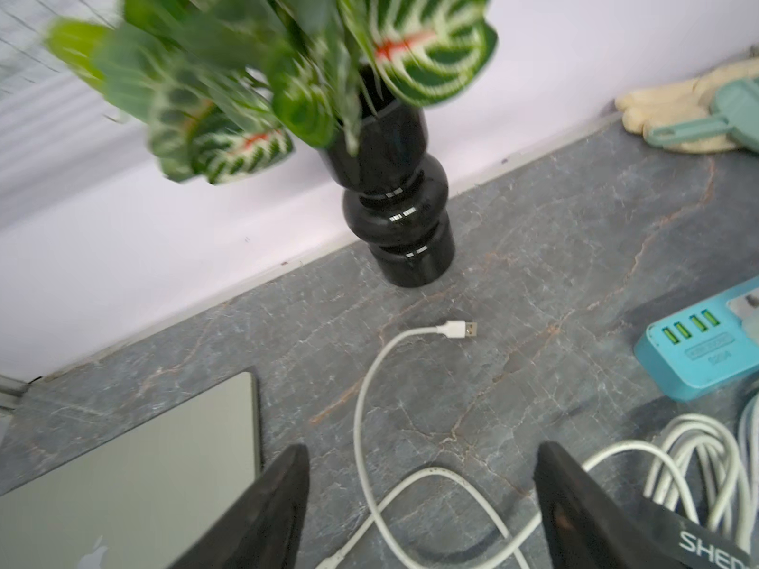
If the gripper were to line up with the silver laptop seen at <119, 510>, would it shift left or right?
left
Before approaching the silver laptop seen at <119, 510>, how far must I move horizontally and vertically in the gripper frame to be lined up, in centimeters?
left: 26.8 centimeters, down: 21.8 centimeters
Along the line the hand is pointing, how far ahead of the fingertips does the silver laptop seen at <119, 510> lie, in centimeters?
about 10.7 centimeters
